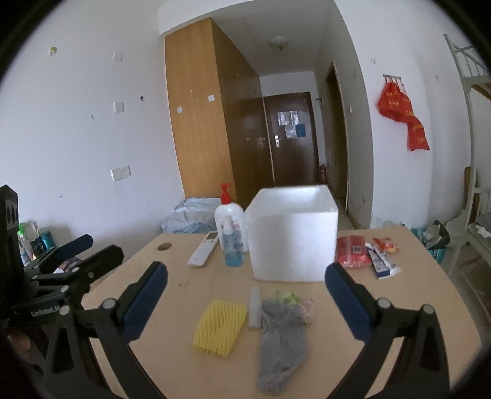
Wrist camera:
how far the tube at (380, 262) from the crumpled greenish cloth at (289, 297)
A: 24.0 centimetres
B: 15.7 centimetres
A

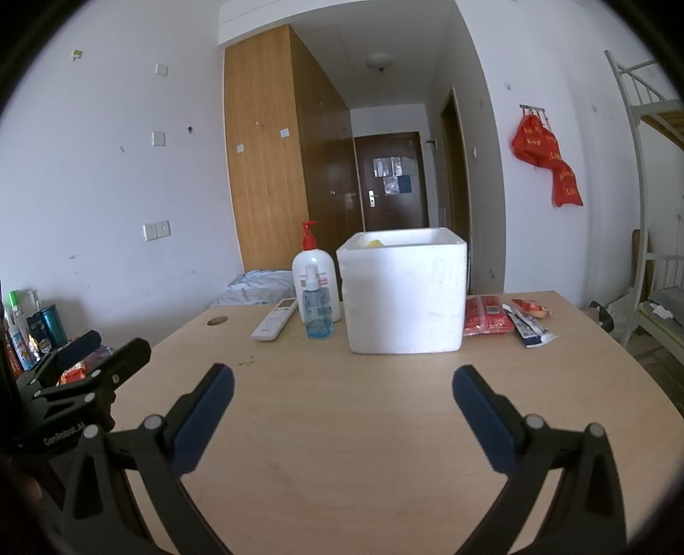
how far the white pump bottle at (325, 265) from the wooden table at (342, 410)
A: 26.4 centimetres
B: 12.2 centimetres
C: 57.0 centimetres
A

